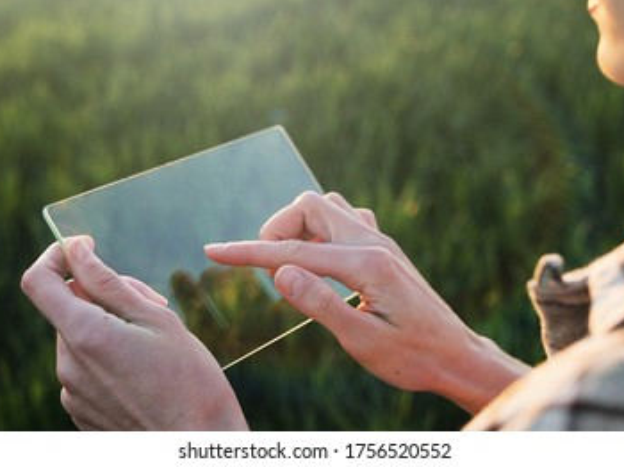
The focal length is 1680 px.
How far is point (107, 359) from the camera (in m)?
0.96
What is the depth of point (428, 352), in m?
1.05
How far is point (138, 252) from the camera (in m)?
1.02
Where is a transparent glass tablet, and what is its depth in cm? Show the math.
Position in the image: (193, 220)
Edges: (47, 205), (346, 291)
Size in pixels = sqrt((346 - 47)**2 + (291 - 205)**2) = 311 px
Real size ~ 19.5 cm
Depth = focal length * real size / size in pixels = 1680 * 19.5 / 311 = 105.3 cm
